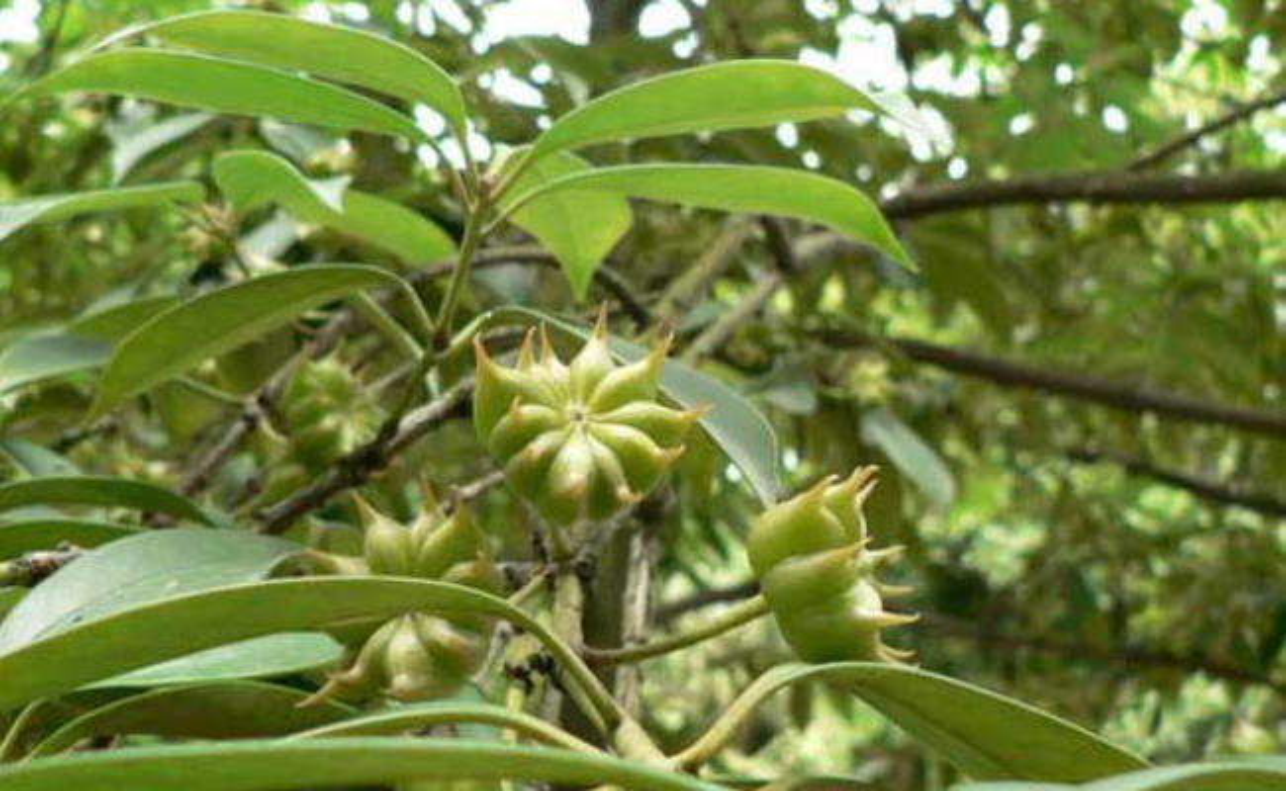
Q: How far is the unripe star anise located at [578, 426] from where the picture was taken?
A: about 37.3 centimetres
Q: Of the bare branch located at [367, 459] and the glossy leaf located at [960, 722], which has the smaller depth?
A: the glossy leaf
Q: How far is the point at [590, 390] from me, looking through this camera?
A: about 37.9 centimetres
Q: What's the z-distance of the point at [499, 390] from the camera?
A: about 37.6 centimetres
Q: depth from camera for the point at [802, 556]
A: about 35.8 centimetres
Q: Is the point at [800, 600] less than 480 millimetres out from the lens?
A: yes
